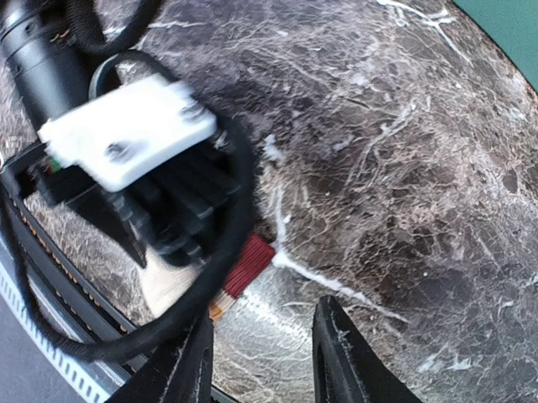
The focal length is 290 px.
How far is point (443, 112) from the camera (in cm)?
16.6
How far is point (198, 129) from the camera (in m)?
0.079
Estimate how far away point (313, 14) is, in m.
0.192
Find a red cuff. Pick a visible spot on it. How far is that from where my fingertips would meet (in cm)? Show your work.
Where the fingertips would meet: at (264, 304), depth ≈ 8.1 cm
Red cuff: at (249, 263), depth ≈ 17.4 cm
Ahead = object depth − fingertip depth = 17.4 − 8.1 = 9.3 cm
Right of the fingertips ≈ -0.8 cm
Down from the fingertips ≈ 0.7 cm
Straight-line distance = √(ahead² + right² + down²) = √(9.3² + (-0.8)² + 0.7²) = 9.4 cm
